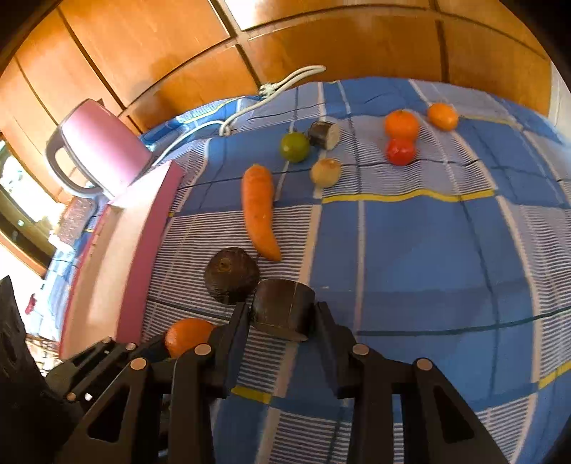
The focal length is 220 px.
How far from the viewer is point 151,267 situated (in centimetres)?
20.4

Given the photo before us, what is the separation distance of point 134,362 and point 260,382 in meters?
0.079

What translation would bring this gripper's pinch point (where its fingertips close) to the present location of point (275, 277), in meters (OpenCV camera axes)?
(-0.005, -0.016, 0.026)

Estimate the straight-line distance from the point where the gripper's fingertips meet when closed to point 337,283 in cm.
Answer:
3.9

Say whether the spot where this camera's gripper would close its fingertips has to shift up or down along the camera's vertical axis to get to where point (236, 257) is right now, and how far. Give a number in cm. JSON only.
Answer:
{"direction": "up", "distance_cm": 3.0}

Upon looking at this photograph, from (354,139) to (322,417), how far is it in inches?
9.97

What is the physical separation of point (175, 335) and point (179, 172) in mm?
256

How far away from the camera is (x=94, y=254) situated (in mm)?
273

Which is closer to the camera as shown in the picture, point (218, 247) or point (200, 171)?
point (218, 247)

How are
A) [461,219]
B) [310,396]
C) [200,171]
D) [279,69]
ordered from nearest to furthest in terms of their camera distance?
[310,396]
[461,219]
[200,171]
[279,69]

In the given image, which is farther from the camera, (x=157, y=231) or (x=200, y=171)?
(x=200, y=171)

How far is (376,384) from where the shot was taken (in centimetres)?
5.7

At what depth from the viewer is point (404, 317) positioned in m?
0.109

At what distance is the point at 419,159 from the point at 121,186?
50.1 cm

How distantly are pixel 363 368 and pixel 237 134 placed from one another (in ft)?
1.023

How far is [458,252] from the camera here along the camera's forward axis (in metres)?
0.115

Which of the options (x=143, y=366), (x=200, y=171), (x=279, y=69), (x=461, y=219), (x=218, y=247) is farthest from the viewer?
(x=279, y=69)

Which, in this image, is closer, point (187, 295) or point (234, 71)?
point (187, 295)

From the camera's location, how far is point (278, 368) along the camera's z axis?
11.8 centimetres

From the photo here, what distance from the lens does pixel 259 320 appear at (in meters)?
0.107

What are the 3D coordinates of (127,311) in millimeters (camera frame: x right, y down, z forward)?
(-138, 56, 157)

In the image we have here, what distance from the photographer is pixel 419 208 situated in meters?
0.145

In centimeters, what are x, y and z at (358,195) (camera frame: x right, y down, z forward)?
(6.5, -4.5, 17.3)

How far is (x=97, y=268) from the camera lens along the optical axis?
0.261 metres

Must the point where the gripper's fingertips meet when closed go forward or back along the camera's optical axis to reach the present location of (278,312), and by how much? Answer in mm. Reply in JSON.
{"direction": "back", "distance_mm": 24}

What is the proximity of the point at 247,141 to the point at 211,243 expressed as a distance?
0.157 meters

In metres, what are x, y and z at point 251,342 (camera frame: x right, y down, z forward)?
(-0.019, 0.061, 0.133)
